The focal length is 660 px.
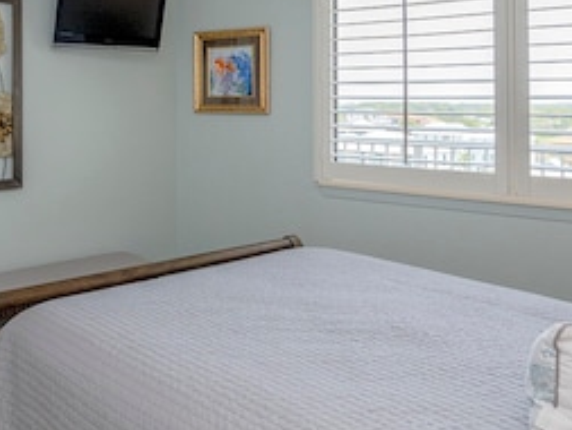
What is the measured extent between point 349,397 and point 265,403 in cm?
18

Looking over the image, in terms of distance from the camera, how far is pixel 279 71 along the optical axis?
12.4 feet

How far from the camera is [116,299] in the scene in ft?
6.41

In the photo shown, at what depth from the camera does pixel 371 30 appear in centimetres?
351

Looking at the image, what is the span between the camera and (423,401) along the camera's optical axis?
56.7 inches

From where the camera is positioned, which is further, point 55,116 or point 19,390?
point 55,116

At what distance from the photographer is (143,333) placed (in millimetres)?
1683

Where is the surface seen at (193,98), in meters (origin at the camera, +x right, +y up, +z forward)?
(-0.59, 0.73, 4.07)

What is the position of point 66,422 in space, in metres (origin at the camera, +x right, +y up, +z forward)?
(-0.53, -0.50, 1.54)

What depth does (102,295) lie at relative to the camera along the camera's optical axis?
2008mm

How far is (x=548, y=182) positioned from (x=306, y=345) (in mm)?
1903

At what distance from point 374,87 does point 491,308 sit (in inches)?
65.9

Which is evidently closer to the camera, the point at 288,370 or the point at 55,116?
the point at 288,370

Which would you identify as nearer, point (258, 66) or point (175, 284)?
point (175, 284)

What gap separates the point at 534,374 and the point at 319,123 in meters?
2.44

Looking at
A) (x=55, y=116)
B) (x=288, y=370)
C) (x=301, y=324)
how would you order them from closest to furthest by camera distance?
1. (x=288, y=370)
2. (x=301, y=324)
3. (x=55, y=116)

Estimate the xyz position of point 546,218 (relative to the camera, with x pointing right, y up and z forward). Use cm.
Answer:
(107, 0, 325)

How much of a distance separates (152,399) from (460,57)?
2462 mm

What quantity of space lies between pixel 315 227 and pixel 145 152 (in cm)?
112

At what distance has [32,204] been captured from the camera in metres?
3.41

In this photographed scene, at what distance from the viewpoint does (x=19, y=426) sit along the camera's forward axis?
5.57ft

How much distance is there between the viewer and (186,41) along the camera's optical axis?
4.06 m

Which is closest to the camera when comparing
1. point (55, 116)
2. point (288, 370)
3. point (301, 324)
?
point (288, 370)
